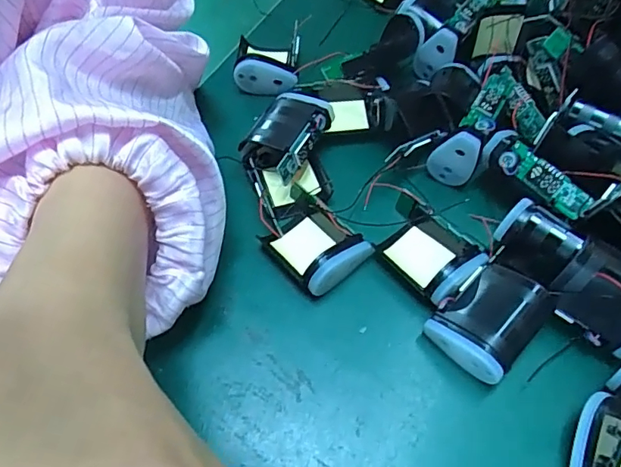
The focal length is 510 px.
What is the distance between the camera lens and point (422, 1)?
0.321 metres

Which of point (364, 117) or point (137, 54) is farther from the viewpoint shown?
point (364, 117)

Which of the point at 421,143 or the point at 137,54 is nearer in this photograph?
the point at 137,54

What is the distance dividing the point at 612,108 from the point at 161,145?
0.693 feet

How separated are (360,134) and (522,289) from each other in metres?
0.118

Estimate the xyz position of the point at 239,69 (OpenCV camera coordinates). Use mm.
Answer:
(-40, -92, 286)

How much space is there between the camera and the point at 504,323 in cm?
20.4

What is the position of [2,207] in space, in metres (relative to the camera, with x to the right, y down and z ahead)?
(-0.105, -0.009, 0.174)

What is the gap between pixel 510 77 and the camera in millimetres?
264

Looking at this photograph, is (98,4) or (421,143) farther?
(421,143)

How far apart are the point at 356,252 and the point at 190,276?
0.075 meters

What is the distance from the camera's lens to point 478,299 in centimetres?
21.6

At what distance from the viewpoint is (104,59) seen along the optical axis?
0.205 meters

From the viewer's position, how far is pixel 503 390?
21.3 centimetres

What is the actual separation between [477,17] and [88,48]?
0.202 meters

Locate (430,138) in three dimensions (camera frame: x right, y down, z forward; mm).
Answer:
(61, -48, 260)

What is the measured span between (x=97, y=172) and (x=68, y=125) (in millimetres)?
18

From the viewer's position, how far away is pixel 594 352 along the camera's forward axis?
0.214m

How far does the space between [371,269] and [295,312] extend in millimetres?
41

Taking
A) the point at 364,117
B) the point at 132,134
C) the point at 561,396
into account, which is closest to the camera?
the point at 132,134

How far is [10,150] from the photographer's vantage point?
0.166 meters

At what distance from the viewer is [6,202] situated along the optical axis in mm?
175

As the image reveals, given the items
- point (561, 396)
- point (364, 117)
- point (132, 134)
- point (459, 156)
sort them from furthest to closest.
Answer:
point (364, 117)
point (459, 156)
point (561, 396)
point (132, 134)
